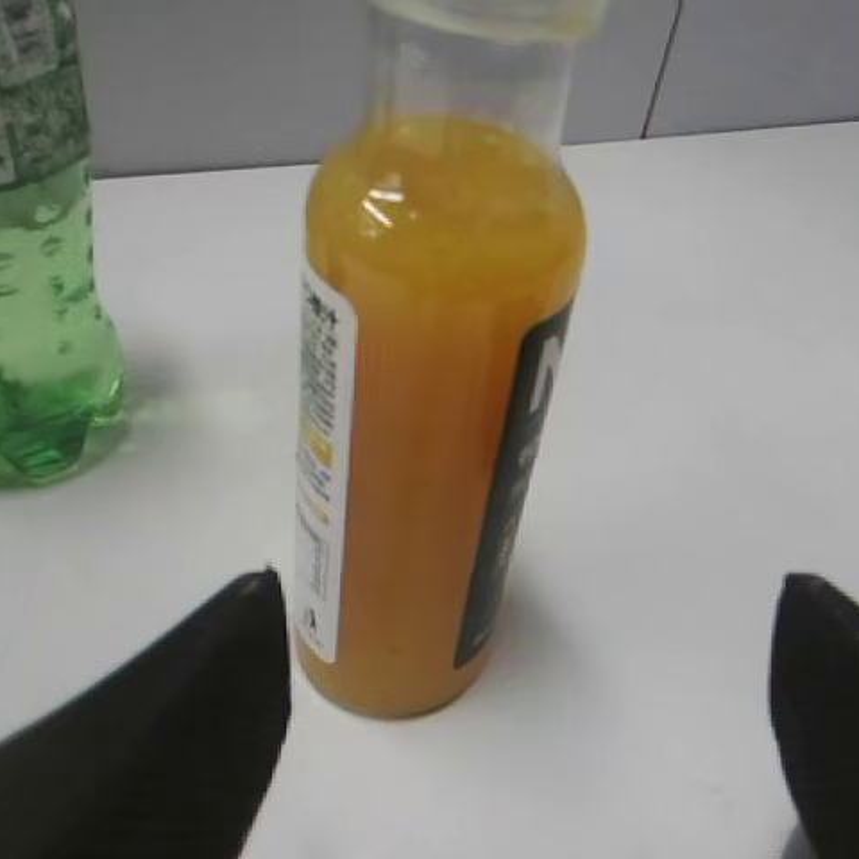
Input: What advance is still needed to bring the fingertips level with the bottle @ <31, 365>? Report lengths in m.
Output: 0.137 metres
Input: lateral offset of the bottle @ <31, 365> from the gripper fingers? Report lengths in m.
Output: left by 0.140 metres
